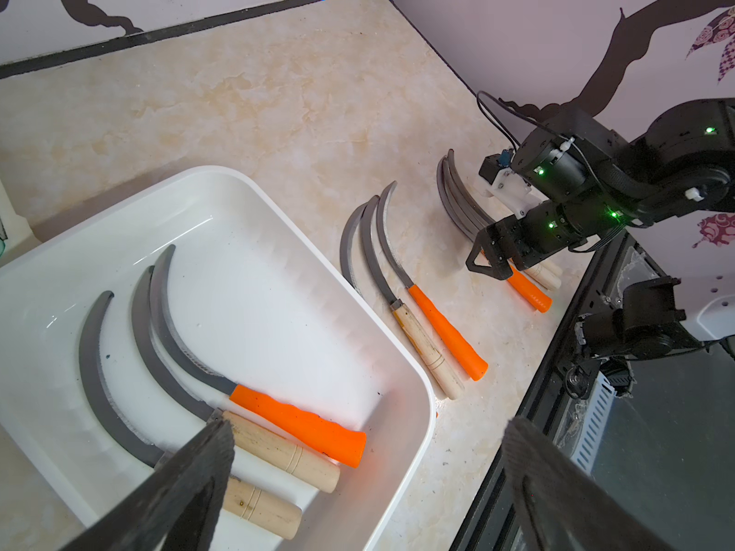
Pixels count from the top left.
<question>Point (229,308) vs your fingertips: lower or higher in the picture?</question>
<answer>higher</answer>
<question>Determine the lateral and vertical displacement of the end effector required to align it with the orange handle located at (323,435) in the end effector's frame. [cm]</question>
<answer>left 4.2 cm; down 20.1 cm</answer>
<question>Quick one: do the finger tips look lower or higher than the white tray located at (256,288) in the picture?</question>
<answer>lower</answer>
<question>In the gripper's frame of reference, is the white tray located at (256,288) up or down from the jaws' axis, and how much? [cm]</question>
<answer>down 9.8 cm</answer>
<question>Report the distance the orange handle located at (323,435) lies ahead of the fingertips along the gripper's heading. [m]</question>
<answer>about 0.145 m</answer>
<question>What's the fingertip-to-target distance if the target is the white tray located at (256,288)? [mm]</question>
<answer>about 293 mm</answer>
